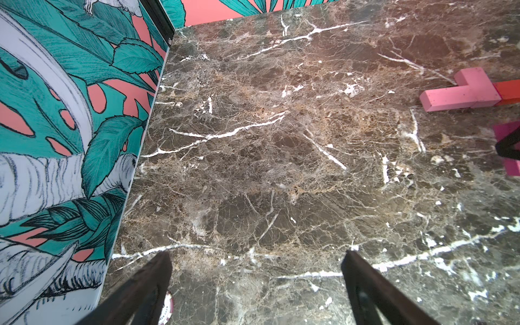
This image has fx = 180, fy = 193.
Getting the TCP in line with the light pink block at pixel 454,97 takes twelve inches right and two inches up.
